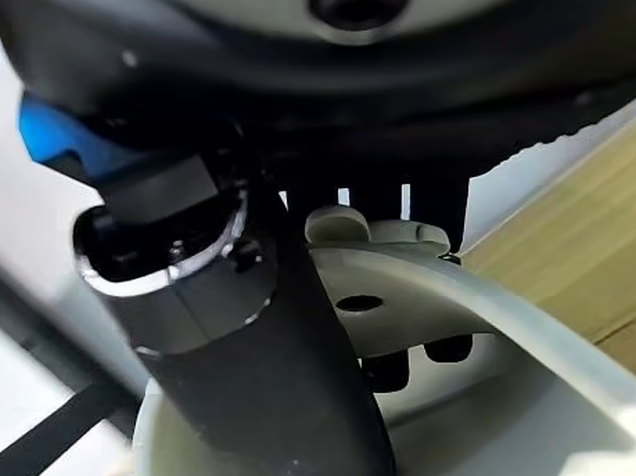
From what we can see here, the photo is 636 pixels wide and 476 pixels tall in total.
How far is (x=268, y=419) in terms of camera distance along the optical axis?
0.064m

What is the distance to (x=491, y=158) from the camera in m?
0.071

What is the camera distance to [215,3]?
0.152ft

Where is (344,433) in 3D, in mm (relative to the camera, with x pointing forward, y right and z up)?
(69, 5, -34)

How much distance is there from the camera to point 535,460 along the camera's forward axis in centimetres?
7.3

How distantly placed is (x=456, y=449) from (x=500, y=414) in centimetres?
1.3

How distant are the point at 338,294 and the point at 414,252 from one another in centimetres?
1.7

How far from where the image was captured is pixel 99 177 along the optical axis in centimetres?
5.7

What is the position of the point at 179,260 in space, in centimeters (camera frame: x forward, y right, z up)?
(5.3, -1.7, -0.3)

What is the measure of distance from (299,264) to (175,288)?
1.7 centimetres

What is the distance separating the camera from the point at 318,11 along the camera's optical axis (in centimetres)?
4.7

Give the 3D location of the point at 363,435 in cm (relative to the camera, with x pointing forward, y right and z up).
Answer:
(7.2, 0.8, -3.5)

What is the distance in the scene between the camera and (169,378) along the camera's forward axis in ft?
0.195

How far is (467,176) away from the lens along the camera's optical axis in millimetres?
83

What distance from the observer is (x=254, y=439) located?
0.066m

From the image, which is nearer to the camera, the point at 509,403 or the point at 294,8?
the point at 294,8

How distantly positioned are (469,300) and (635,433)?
3.1 cm

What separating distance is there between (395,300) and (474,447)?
37 mm

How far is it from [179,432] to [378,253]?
5.5 cm

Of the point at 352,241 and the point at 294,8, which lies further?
the point at 352,241
